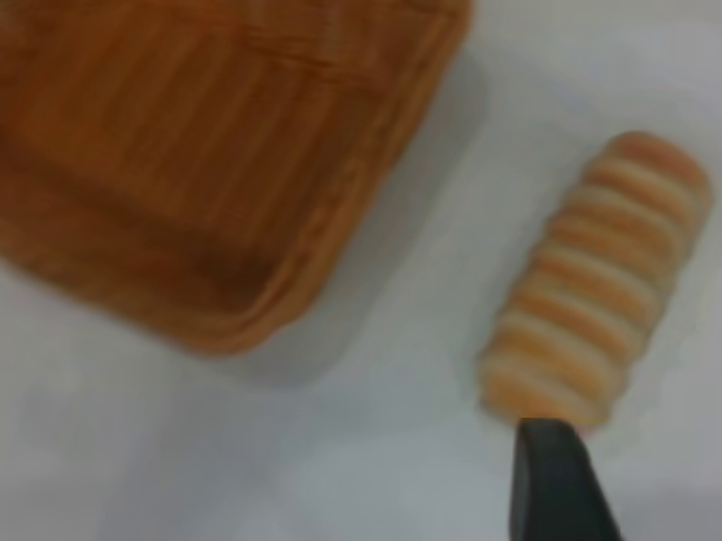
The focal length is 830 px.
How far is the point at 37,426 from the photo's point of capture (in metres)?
0.422

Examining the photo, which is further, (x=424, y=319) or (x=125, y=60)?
(x=125, y=60)

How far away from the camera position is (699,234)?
0.397 meters

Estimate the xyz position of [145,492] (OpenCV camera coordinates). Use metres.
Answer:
(-0.103, 0.107, 0.401)

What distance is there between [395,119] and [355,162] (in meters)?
0.025

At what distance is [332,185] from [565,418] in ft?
0.449

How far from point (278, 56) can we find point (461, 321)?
18.0 centimetres

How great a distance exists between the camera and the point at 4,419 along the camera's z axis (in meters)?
0.427

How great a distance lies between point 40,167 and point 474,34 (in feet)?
0.824

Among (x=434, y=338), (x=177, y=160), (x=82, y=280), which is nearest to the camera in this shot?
(x=82, y=280)

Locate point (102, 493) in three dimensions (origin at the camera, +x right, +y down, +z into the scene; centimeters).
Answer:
(-12.5, 10.8, 40.5)

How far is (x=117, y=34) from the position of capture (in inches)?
19.08

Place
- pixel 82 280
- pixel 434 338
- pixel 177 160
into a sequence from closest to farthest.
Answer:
pixel 82 280
pixel 434 338
pixel 177 160

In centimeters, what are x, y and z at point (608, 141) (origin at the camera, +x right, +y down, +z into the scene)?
(11.7, -6.1, 39.6)

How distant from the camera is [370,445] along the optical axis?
0.390 metres

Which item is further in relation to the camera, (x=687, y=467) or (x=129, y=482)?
(x=129, y=482)

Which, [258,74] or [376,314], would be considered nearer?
[376,314]

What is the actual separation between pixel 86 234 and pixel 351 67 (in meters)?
0.163

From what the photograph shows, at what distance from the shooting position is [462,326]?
15.80 inches

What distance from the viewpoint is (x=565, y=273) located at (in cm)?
36.4

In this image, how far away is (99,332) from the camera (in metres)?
0.434

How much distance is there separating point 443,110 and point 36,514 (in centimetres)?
28.9

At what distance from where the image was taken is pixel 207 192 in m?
0.444
